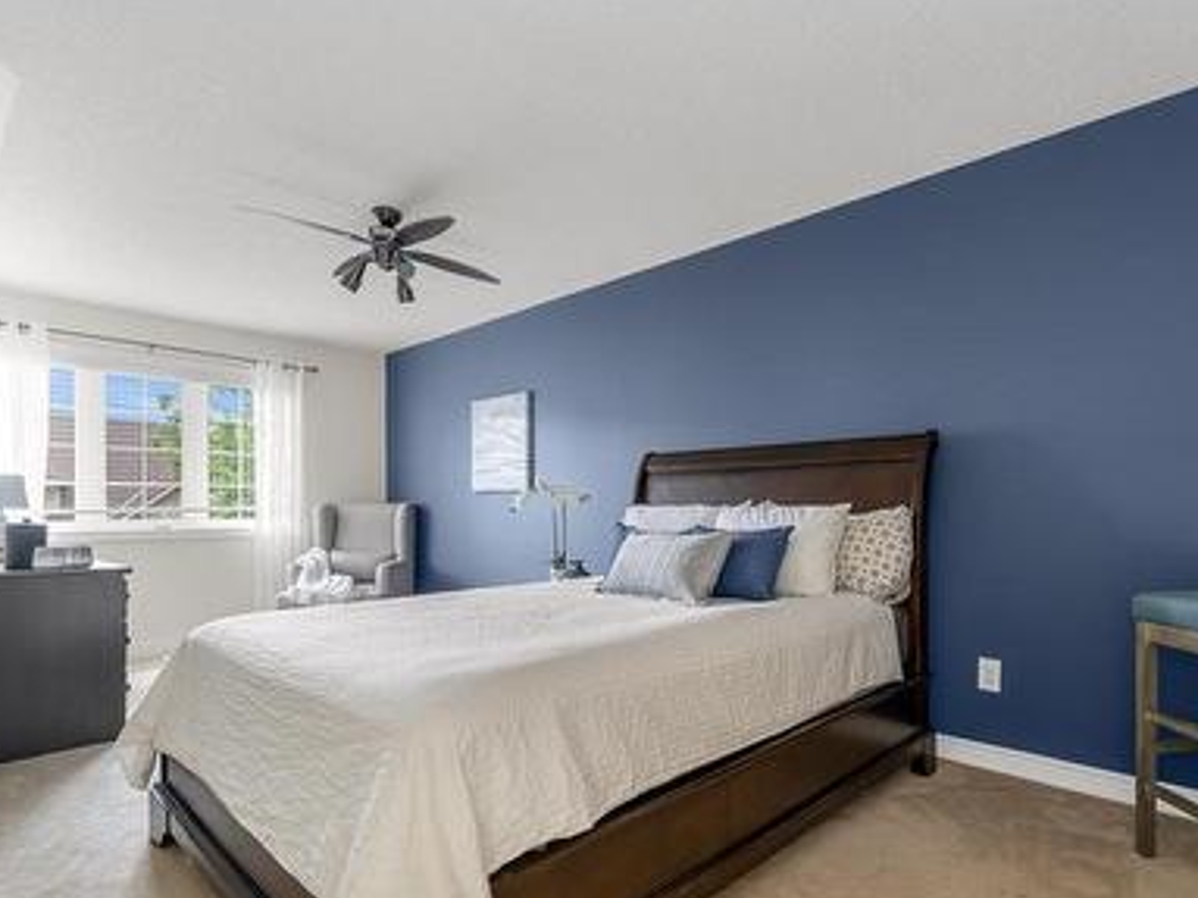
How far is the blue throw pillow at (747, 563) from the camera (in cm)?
261.9
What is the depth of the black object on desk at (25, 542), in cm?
291.4
